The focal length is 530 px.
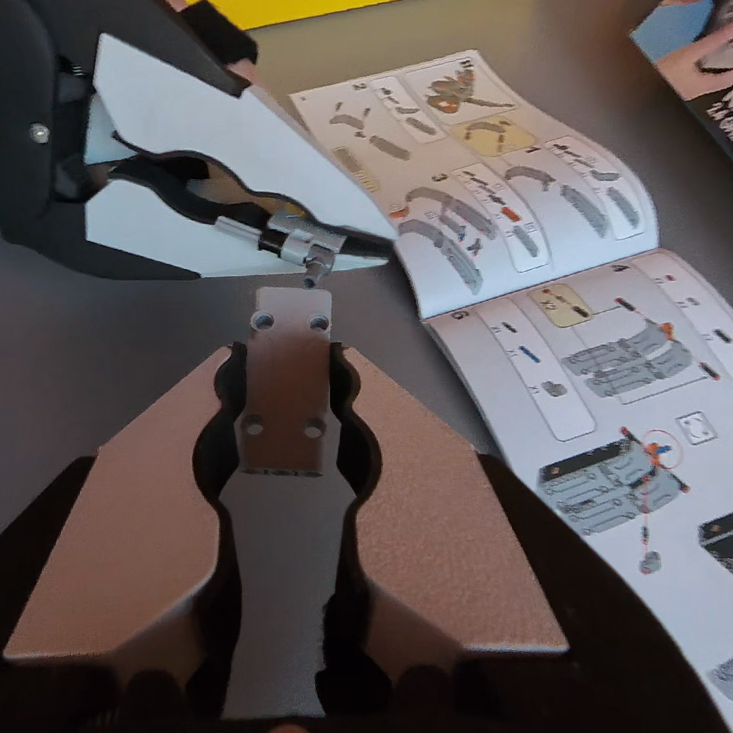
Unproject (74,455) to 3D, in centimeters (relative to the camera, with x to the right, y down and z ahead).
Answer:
(-11.8, 3.4, 19.2)

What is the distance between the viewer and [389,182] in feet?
0.905

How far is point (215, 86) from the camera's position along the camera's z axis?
14.6 cm

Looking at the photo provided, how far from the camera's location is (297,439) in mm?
139

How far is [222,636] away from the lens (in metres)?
0.164

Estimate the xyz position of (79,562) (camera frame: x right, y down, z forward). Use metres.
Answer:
(-0.041, 0.027, 0.068)

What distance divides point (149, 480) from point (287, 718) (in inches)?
1.83

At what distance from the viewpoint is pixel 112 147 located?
0.175 metres

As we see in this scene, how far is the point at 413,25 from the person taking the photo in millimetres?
373

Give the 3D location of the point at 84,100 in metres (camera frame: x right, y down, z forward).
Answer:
(-0.090, -0.083, 0.157)

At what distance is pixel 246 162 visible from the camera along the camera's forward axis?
157 mm

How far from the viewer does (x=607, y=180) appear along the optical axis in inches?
10.83

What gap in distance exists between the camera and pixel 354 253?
0.176m
